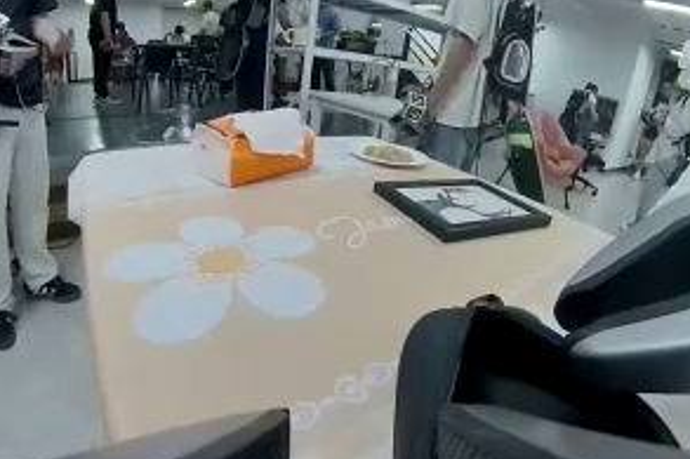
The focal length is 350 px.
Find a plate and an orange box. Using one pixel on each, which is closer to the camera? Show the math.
Plate: at (415, 158), depth ≈ 65.8 cm
Orange box: at (222, 154), depth ≈ 41.4 cm
Comparison: 41.4 < 65.8
Closer to the camera: orange box
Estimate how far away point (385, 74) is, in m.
3.12
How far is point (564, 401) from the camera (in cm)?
11.8
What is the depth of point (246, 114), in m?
0.43
